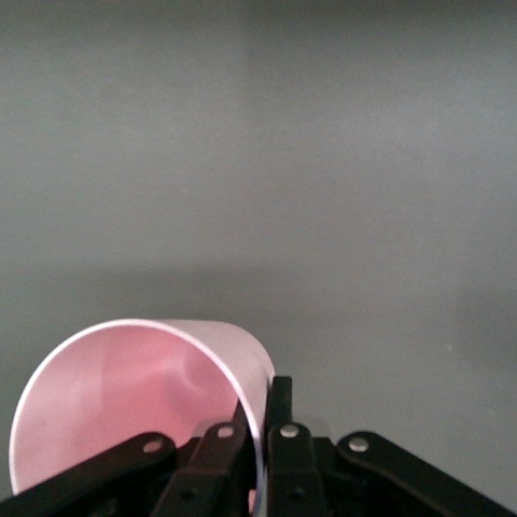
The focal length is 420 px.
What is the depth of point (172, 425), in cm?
21.8
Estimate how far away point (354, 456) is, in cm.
10.5
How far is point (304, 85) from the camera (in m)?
0.382
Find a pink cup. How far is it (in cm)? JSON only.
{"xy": [138, 404], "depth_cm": 20.6}
